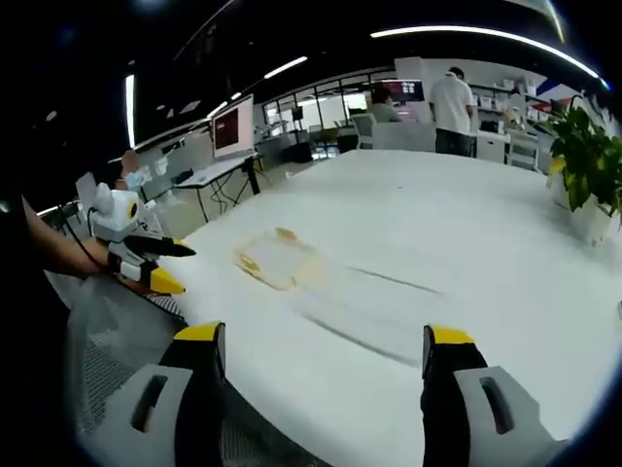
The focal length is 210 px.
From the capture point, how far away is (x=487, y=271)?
23.9 centimetres

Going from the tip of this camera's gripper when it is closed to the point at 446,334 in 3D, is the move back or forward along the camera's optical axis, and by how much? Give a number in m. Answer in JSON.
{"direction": "back", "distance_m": 0.043}

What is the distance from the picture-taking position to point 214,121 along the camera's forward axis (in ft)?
2.613

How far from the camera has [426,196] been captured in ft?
1.618

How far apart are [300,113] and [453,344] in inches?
219.15

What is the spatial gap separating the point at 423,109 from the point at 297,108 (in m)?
3.133

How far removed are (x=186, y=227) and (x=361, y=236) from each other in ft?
11.920

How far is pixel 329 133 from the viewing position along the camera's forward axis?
4.928m

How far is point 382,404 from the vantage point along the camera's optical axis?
143 mm

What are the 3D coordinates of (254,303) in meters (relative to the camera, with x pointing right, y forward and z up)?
(-0.099, 0.294, -0.101)

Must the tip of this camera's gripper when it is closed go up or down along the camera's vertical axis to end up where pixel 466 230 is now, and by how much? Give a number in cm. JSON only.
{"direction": "up", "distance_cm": 6.9}

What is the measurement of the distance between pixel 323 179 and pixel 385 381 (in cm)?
71.0

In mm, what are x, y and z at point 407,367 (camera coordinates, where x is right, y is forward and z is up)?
(93, 170, -137)

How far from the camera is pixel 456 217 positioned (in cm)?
38.0

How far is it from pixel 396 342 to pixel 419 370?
0.147 feet

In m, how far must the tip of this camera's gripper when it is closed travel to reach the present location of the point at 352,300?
0.148

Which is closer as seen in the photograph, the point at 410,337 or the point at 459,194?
the point at 410,337

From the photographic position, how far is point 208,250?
0.463 m

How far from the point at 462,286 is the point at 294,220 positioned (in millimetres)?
395

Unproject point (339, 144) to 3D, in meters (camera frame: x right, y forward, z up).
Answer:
(0.515, 4.672, 2.262)

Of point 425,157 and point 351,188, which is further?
point 425,157

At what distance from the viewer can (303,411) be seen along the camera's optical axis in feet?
0.494

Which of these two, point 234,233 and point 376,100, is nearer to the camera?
point 234,233

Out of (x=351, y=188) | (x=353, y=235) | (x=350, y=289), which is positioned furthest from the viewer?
(x=351, y=188)

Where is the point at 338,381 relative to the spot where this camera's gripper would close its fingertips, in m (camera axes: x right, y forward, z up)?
(0.010, 0.047, -0.095)

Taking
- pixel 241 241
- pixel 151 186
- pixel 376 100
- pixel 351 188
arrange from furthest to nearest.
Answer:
pixel 151 186
pixel 376 100
pixel 351 188
pixel 241 241

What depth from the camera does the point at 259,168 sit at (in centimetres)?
483.3
